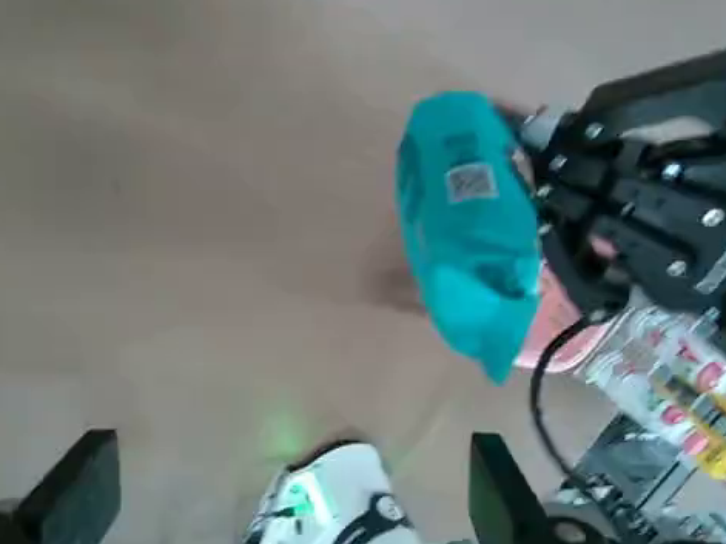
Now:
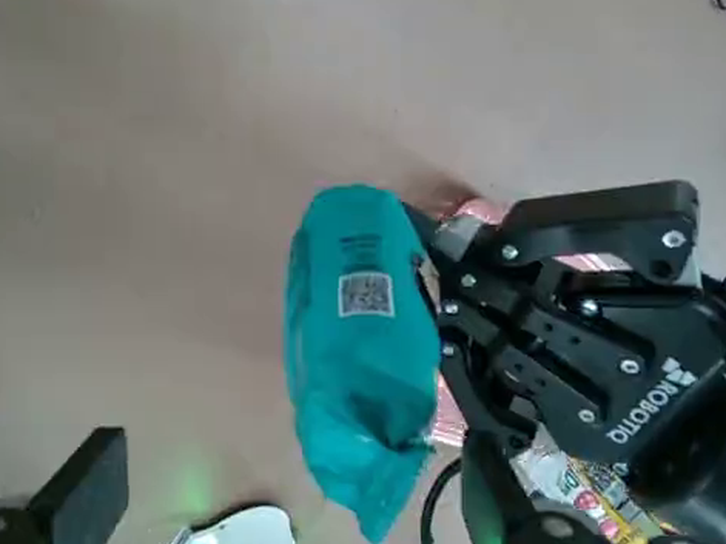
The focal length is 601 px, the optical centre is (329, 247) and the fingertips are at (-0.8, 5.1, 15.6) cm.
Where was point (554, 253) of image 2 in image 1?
[633, 127]
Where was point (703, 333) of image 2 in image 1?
out of view
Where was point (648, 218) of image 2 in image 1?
[719, 80]
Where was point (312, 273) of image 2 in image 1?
[422, 170]
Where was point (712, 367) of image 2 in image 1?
out of view
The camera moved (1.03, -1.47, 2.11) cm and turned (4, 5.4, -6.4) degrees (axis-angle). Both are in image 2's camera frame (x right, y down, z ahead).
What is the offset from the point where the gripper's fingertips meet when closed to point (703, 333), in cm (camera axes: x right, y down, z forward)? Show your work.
Same point in image 1: out of view, so can't triangulate
Depth ≈ 19.2 cm
Right of the camera ≈ 12.1 cm
Down from the camera ≈ 2.8 cm
From the fingertips = (right, down, depth) − fingertips = (12.1, 2.8, 19.2) − (-0.8, 5.1, 15.6) = (12.9, -2.3, 3.6) cm
Between the fingers? no
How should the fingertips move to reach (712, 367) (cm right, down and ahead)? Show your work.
Same point in image 1: out of view, so can't triangulate
Depth ≈ 19.4 cm
Right of the camera = (x − centre x) × depth ÷ focal length = (712 − 329) × 19.4 ÷ 601 = 12.4 cm
Down from the camera = (y − centre y) × depth ÷ focal length = (367 − 247) × 19.4 ÷ 601 = 3.9 cm
From the fingertips = (right, down, depth) − fingertips = (12.4, 3.9, 19.4) − (-0.8, 5.1, 15.6) = (13.2, -1.2, 3.8) cm
Between the fingers? no
